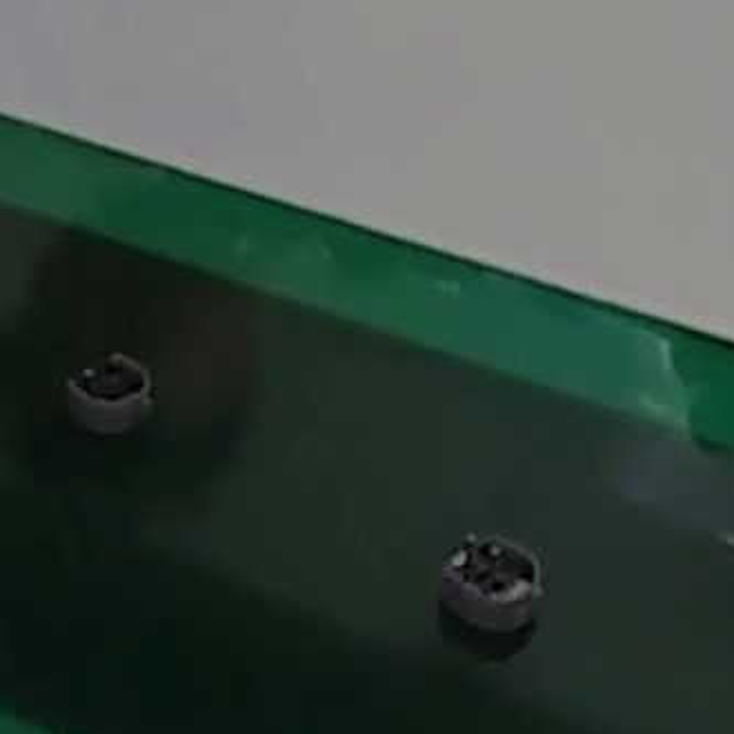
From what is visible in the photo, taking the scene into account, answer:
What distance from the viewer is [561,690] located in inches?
35.47

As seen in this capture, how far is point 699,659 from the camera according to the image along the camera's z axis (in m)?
0.880

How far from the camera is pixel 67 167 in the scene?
0.666 meters

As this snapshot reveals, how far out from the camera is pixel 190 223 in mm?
695

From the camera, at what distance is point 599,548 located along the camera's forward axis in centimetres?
86.6

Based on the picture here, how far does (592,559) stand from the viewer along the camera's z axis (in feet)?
2.853

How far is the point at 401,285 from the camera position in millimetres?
730

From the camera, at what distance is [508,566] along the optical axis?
0.499 metres

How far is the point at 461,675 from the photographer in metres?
0.912

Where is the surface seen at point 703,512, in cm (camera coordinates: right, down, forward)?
(14.5, 6.2, 71.7)
